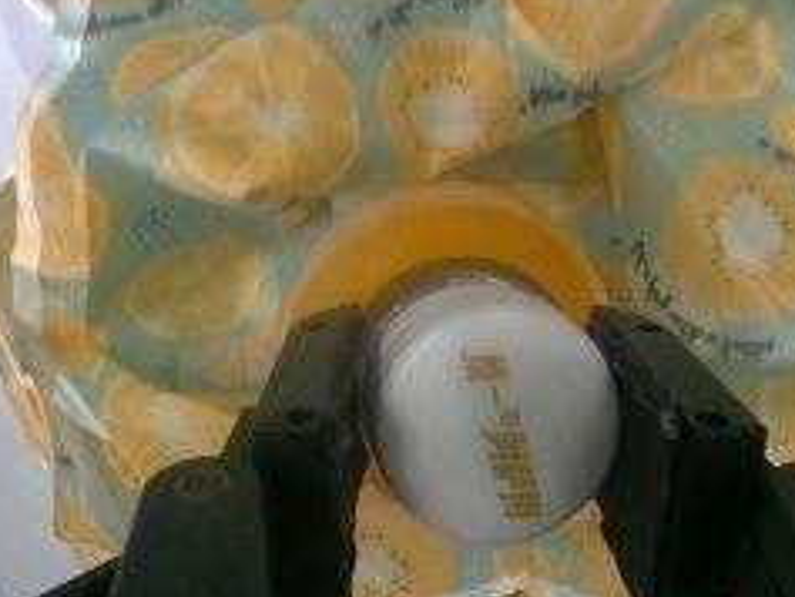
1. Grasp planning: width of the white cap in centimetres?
About 3 cm.
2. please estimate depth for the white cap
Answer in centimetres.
About 9 cm.
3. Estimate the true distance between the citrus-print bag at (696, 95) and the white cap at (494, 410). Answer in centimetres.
About 16 cm.
